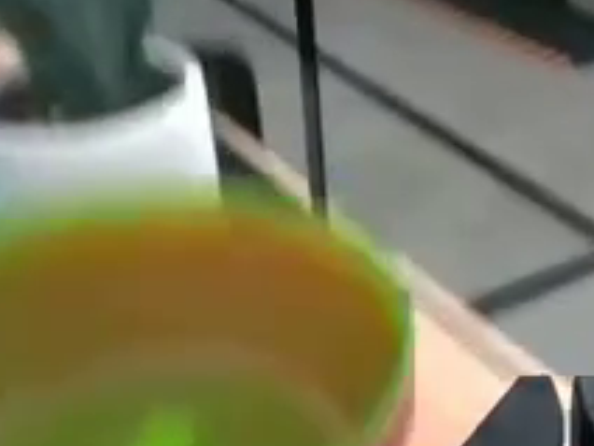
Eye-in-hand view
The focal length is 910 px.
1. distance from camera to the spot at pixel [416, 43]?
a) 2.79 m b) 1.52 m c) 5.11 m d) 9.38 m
a) 2.79 m
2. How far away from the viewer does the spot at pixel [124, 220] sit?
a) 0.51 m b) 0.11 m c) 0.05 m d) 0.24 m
d) 0.24 m
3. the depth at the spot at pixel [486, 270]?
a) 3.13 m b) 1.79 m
b) 1.79 m
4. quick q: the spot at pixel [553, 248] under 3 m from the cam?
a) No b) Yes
b) Yes
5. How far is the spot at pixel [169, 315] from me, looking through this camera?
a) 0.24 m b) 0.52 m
a) 0.24 m
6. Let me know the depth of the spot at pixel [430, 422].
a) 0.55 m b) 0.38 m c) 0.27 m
c) 0.27 m
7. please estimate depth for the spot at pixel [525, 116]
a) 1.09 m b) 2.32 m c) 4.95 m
b) 2.32 m
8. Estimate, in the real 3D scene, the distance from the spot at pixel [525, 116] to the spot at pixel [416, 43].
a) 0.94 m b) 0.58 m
b) 0.58 m
